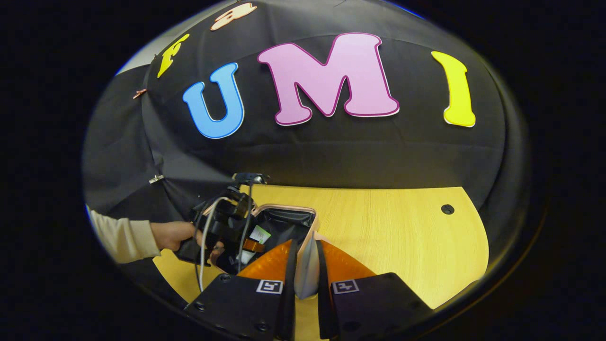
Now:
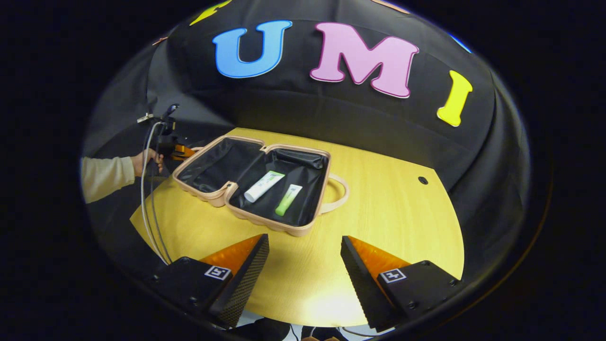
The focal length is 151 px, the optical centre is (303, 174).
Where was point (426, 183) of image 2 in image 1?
[451, 211]
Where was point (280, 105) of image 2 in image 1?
[265, 160]
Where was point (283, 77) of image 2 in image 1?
[255, 130]
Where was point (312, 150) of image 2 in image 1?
[300, 209]
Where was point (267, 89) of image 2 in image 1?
[247, 146]
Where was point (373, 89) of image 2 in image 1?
[351, 116]
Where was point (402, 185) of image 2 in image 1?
[417, 226]
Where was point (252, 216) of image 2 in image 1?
hidden
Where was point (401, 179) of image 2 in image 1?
[416, 217]
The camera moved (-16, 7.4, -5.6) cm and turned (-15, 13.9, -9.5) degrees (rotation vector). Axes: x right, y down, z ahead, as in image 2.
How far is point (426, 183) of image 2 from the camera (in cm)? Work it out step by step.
Match in image 1: (451, 211)
Lens distortion: too large to triangulate
Depth by eye ≈ 52.1 cm
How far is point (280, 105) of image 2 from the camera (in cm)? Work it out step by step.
Match in image 1: (265, 160)
Lens distortion: too large to triangulate
Depth by eye ≈ 54.9 cm
